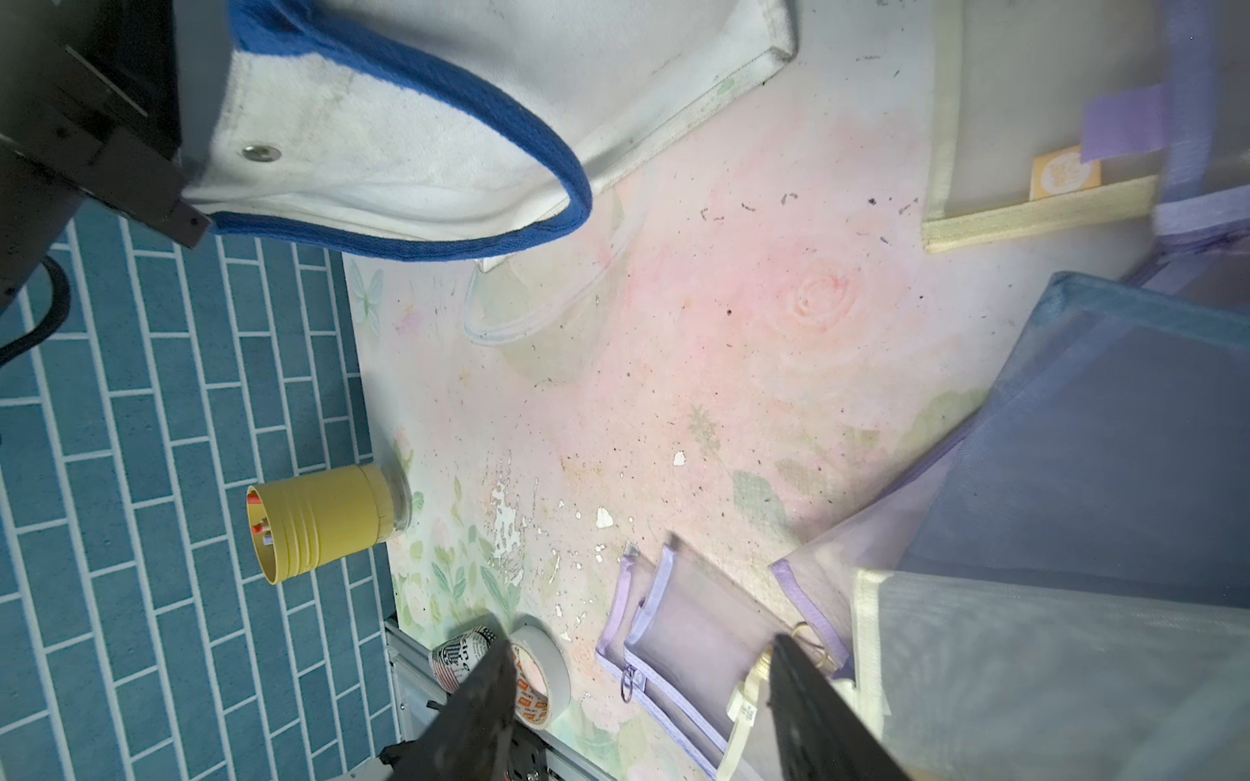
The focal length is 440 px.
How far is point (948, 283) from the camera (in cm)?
21.8
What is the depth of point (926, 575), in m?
0.199
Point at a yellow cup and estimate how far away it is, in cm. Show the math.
Pixel: (327, 513)
Opposite edges: (308, 474), (340, 557)
Apparent size = √((340 − 308)² + (557 − 474)²) = 89 px
True size ≈ 10.6 cm
Depth = focal length × true size / apparent size = 440 × 10.6 / 89 = 52.4 cm
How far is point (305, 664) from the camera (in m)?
0.658
